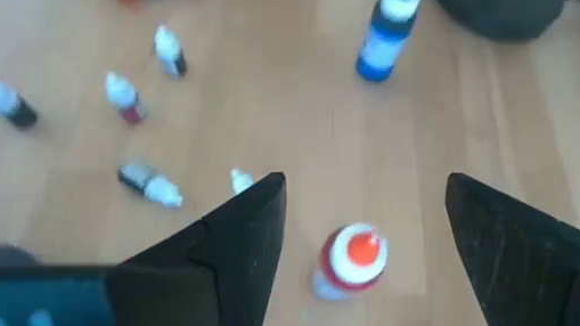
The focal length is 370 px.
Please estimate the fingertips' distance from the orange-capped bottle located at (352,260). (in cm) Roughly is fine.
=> About 7 centimeters.
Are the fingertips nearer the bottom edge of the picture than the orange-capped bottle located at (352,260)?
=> No.
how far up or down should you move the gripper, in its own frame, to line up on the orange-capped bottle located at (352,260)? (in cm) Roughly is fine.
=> Down 6 centimeters.
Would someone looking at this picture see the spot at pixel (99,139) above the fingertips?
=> Yes.
